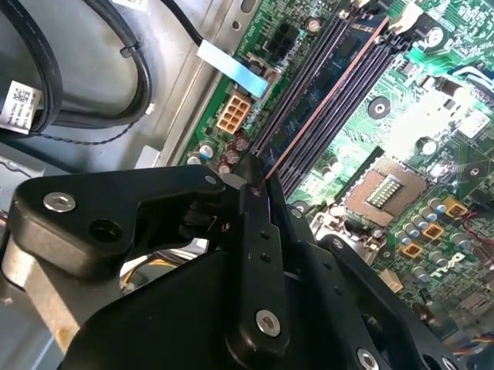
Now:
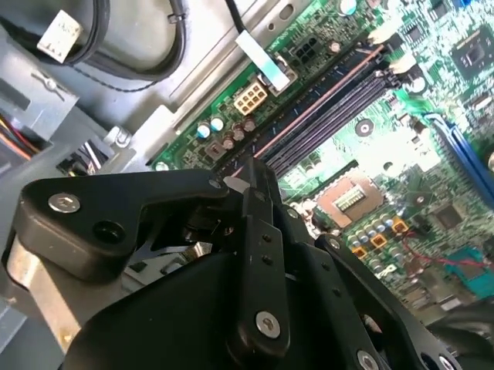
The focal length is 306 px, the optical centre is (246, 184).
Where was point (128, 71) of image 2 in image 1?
[101, 120]
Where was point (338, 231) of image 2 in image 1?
[380, 231]
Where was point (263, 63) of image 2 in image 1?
[234, 71]
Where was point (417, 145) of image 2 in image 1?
[453, 109]
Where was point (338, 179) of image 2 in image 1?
[364, 175]
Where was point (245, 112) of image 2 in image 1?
[231, 130]
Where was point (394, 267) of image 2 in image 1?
[461, 256]
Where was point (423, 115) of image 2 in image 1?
[451, 72]
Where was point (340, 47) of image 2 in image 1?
[320, 24]
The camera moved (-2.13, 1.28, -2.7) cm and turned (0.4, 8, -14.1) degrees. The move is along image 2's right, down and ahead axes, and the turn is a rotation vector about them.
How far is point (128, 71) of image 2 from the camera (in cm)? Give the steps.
Same point in image 1: (101, 120)
Lens distortion: small
Without the rotation = (101, 120) rotated by (-0.4, -8, 14.1) degrees = (67, 76)
Disparity in x = 67 - 128 = -61 px
Pixels from centre = 67 - 246 = -179 px
Depth = (focal length * move right - pixels from centre * move ahead) / disparity = (306 * (-2.13) - (-179) * (-2.7)) / (-61) = (-651.78 - 483.3) / (-61) = -1135.08 / (-61) = 18.6 cm
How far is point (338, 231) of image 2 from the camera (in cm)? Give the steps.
Same point in image 1: (380, 231)
Lens distortion: small
Without the rotation = (380, 231) rotated by (-0.4, -8, 14.1) degrees = (318, 256)
Disparity in y = 256 - 231 = 25 px
Pixels from centre = 256 - 184 = 72 px
Depth = (focal length * move down - pixels from centre * move ahead) / disparity = (306 * 1.28 - 72 * (-2.7)) / 25 = (391.68 - (-194.4)) / 25 = 586.08 / 25 = 23.4 cm
